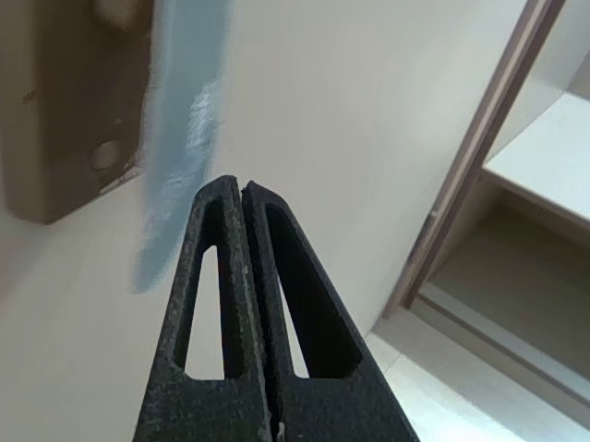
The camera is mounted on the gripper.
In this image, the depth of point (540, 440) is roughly 1.22 m.
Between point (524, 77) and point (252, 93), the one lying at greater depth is point (524, 77).
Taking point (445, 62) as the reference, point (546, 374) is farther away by 0.56 m.
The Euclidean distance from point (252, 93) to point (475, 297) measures 1.12 m.
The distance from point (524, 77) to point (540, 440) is 0.67 m.
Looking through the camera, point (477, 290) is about 1.41 m away.
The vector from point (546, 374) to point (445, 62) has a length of 0.81 m.
